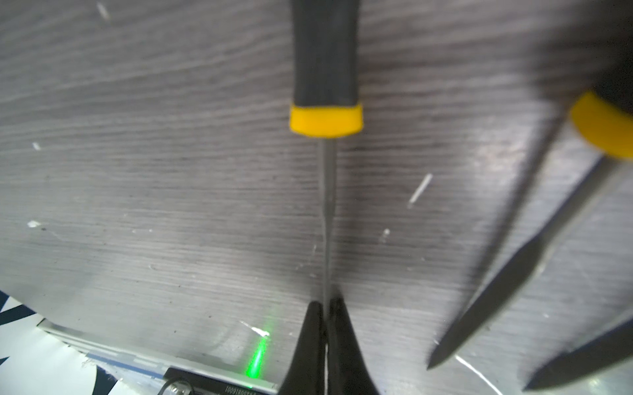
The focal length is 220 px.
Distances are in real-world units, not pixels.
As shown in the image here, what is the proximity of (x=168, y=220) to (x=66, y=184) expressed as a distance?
4.3 centimetres

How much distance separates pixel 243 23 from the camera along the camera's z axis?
4.1cm

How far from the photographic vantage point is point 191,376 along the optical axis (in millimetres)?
223

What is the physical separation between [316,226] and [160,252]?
0.081m

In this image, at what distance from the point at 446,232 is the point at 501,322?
4.5cm

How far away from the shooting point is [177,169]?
6.7 cm

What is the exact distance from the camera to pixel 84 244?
0.113 m

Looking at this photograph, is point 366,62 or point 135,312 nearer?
point 366,62

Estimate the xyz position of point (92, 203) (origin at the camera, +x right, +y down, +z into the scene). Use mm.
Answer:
(-93, 5, 89)

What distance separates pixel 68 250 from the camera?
12.1 centimetres

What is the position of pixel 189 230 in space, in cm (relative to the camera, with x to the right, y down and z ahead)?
(-5.1, 1.4, 8.5)

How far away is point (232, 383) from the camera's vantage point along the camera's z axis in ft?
0.692

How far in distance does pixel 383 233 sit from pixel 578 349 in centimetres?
7.7

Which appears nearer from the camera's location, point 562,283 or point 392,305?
point 562,283

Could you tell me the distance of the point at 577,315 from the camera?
6.5cm

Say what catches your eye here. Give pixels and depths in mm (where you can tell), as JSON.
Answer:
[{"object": "dark wood-grain table", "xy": [136, 171], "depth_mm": 72}, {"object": "loose file", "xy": [599, 126]}]

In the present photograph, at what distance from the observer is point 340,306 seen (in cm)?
8.7

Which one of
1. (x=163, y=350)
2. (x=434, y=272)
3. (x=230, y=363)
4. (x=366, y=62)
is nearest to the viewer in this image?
(x=366, y=62)
